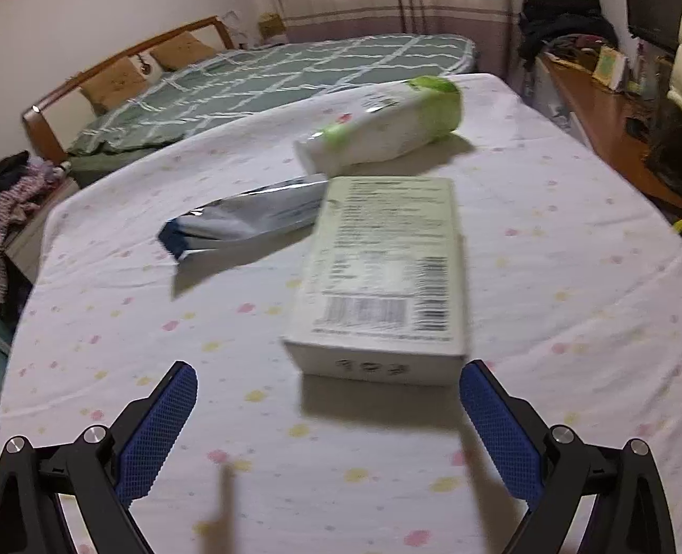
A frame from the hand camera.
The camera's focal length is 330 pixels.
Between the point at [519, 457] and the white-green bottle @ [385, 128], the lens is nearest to the point at [519, 457].
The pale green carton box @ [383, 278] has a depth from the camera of 13.7 cm.
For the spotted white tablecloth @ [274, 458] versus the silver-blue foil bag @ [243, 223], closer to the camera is the spotted white tablecloth.
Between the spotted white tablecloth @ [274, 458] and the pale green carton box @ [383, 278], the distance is 9.1 cm.
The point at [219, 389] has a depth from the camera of 14.6 cm.
